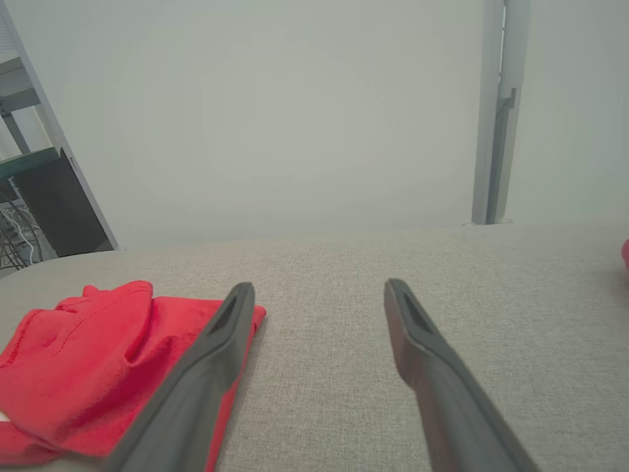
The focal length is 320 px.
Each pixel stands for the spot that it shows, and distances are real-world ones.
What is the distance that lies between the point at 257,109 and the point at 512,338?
2.071ft

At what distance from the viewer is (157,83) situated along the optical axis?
0.708m

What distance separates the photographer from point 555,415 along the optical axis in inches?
7.08

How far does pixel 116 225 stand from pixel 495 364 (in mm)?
969

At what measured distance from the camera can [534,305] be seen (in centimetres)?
26.5

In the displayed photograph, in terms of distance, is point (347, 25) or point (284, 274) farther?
point (347, 25)

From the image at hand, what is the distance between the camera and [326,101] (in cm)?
66.6

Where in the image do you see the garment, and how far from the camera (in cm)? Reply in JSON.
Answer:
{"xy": [86, 354], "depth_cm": 21.2}

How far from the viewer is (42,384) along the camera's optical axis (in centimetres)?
19.9

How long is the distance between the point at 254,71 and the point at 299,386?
2.059ft

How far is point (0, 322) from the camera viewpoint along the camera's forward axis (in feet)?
1.256

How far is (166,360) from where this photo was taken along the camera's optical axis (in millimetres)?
199

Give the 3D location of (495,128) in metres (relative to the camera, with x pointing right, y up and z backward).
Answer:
(0.347, 0.206, -0.636)

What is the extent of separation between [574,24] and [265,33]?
1.753 ft

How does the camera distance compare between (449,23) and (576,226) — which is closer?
(576,226)

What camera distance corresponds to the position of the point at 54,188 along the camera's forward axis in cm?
138.9

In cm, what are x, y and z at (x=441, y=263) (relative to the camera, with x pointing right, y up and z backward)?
(13.6, -3.0, -34.7)

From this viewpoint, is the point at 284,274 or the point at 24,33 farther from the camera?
the point at 24,33
